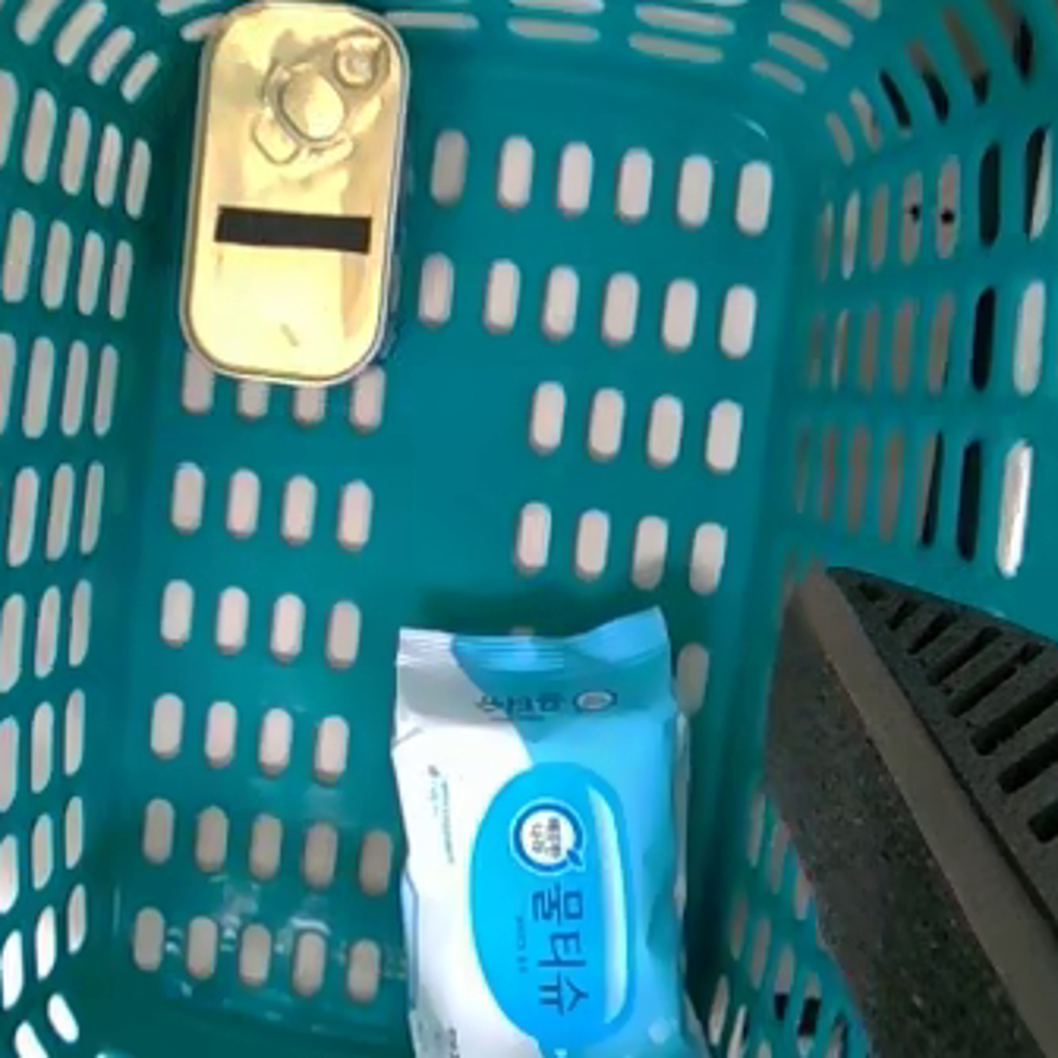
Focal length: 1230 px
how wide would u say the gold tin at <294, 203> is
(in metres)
0.058 m, roughly.
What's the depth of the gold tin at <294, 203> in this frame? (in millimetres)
Depth: 332 mm.
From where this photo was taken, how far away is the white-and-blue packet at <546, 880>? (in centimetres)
Close to 33.4 cm.
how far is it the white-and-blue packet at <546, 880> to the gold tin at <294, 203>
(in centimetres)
The distance is about 19.6 cm.
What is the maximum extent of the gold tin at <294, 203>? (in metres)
around 0.102 m
